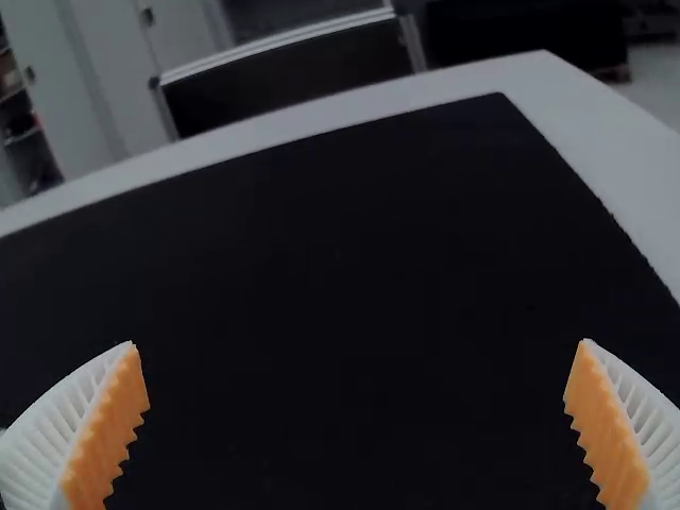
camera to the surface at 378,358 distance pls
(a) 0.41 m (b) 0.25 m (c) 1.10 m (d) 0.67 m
a

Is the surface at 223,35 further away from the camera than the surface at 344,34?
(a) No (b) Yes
b

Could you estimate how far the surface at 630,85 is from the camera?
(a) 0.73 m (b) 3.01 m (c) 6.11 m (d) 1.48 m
b

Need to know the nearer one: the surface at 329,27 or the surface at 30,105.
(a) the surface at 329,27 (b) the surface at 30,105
a

